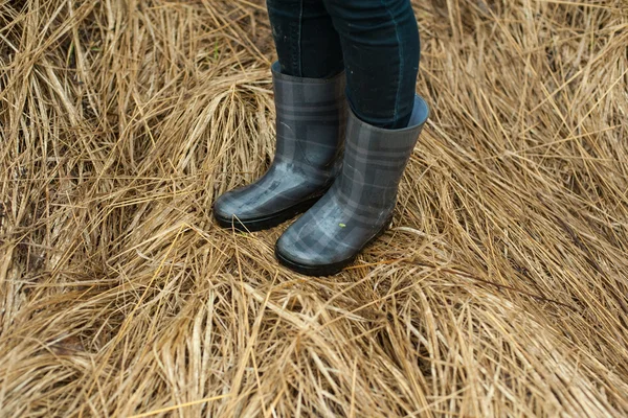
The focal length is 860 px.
the gray rubber boot @ (x=353, y=199) longest visible dimension (inches) = 11.2
the boot shaft @ (x=377, y=161) depth (inches) = 44.1
the boot shaft @ (x=377, y=161) size along longest axis (inches) = 6.6
